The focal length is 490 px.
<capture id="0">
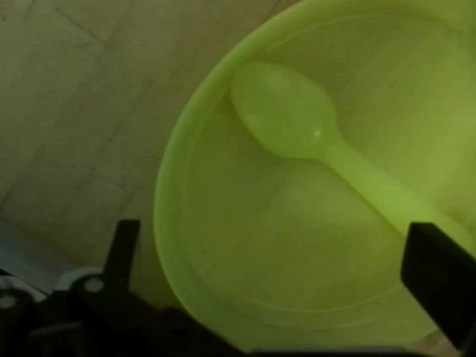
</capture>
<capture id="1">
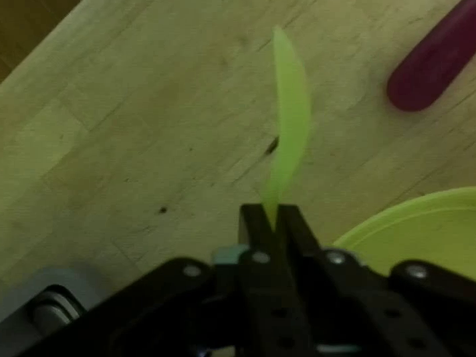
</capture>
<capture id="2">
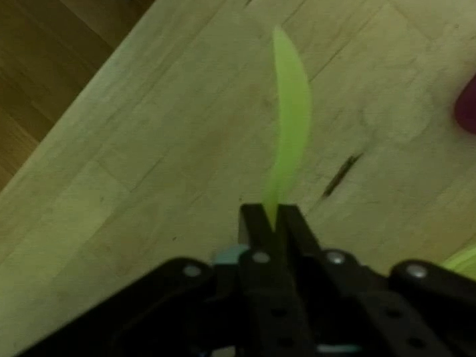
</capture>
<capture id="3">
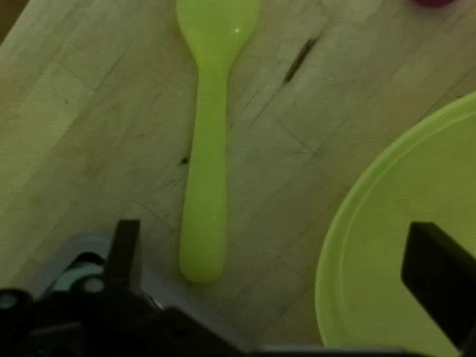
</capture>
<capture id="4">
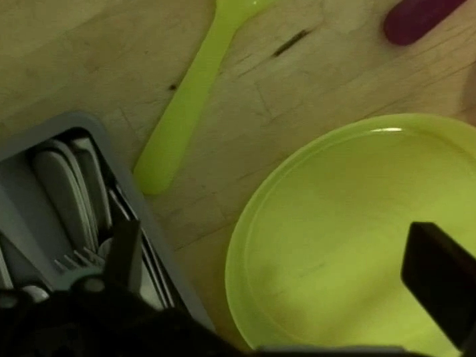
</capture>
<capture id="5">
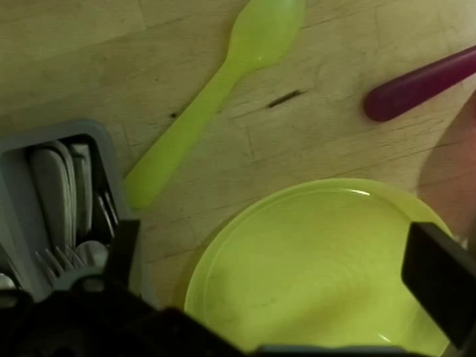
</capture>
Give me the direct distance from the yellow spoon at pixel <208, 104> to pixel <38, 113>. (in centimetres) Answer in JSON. {"result_cm": 9.9}
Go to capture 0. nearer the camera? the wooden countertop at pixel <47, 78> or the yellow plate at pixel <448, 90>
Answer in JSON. {"result": "wooden countertop"}
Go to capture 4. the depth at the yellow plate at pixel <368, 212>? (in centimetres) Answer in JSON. {"result_cm": 31.0}
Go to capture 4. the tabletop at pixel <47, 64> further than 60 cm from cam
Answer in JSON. {"result": false}
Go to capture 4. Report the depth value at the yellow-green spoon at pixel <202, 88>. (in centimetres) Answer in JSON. {"result_cm": 26.6}
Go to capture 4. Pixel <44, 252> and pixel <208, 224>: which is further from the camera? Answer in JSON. {"result": "pixel <208, 224>"}
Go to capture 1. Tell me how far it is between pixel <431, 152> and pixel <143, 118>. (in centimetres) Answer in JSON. {"result_cm": 13.2}
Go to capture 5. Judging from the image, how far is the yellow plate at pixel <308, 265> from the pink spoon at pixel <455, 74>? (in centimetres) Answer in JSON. {"result_cm": 14.7}
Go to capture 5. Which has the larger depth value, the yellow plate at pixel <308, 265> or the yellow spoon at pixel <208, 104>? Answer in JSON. {"result": "yellow plate"}
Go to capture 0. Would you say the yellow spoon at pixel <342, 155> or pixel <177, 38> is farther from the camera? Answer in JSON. {"result": "yellow spoon at pixel <342, 155>"}
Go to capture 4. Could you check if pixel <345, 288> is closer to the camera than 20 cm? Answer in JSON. {"result": false}
